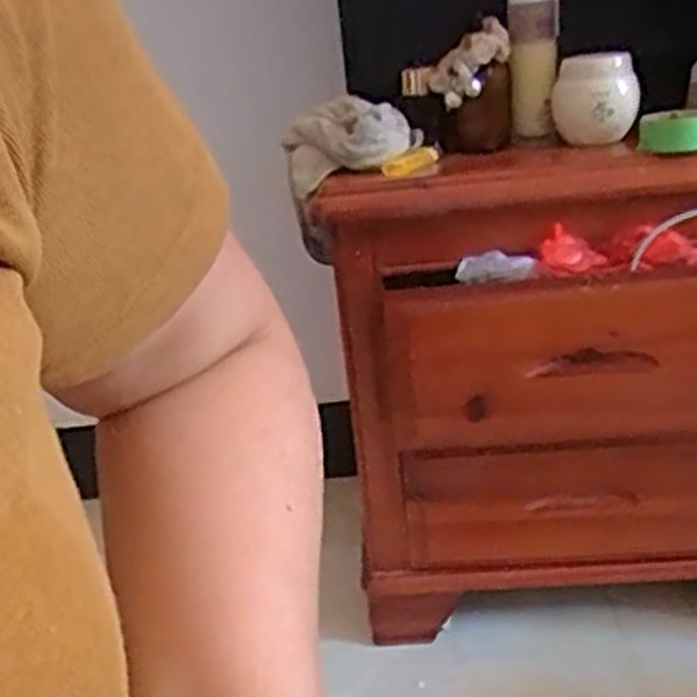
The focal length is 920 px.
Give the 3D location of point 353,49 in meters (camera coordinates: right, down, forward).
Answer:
(0.004, -0.280, 0.902)

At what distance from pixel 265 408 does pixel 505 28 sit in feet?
2.030

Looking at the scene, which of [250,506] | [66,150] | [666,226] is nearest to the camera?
[66,150]

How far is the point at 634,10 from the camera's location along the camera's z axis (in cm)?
82.2

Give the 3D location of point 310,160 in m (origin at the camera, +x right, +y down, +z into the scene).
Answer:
(-0.034, -0.167, 0.850)

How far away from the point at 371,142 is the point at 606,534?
1.441 ft

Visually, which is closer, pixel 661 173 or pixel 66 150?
pixel 66 150

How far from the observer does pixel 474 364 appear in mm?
799

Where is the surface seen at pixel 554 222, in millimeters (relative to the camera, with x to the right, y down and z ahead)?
(170, -102, 778)

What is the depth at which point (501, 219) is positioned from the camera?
787 millimetres

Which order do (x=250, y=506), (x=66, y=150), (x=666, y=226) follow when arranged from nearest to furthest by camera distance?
1. (x=66, y=150)
2. (x=250, y=506)
3. (x=666, y=226)

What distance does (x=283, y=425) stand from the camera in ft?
1.140

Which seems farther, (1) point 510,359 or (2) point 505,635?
(2) point 505,635

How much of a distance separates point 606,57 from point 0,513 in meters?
0.766

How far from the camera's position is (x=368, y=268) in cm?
80.6

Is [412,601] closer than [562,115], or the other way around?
[562,115]

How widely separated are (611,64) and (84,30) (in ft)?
2.209

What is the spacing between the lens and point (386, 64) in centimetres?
89.1

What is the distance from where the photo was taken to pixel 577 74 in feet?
2.738

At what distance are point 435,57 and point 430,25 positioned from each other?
0.100 feet

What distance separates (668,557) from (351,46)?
0.589 metres

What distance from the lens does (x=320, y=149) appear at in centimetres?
85.2

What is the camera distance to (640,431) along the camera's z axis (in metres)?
0.821
